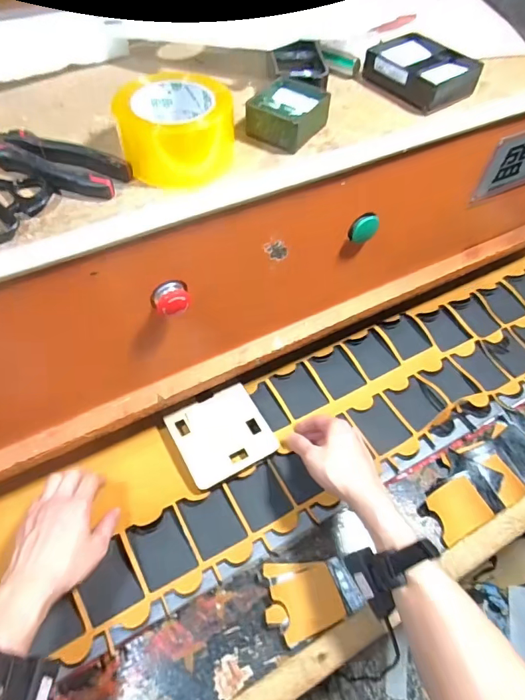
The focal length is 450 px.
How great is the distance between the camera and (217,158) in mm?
451

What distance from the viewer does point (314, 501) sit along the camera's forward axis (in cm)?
62.3

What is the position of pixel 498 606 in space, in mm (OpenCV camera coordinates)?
(737, 799, 1415)

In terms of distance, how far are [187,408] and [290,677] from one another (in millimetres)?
354

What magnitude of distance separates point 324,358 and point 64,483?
429 millimetres

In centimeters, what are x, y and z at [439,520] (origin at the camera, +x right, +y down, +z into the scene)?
(24.8, 23.9, 63.6)

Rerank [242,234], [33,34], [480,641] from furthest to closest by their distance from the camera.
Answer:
1. [33,34]
2. [242,234]
3. [480,641]

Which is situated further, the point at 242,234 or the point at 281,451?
the point at 281,451

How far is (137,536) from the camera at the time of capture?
0.592 meters

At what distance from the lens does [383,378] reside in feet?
2.425

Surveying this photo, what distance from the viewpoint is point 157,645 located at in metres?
0.549

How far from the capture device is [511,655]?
0.380 metres

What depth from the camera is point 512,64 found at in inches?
24.02

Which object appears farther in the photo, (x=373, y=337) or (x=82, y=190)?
(x=373, y=337)

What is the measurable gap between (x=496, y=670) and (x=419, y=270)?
1.734ft

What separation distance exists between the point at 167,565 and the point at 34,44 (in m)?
0.687

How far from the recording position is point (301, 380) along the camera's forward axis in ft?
2.428

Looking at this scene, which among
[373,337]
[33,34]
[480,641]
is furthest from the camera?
[373,337]

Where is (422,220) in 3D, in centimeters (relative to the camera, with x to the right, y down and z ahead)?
(23.0, -18.6, 65.2)

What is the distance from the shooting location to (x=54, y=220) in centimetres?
41.2

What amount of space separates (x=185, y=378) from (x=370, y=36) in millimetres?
519

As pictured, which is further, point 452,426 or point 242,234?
point 452,426

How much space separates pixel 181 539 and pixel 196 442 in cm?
12.7
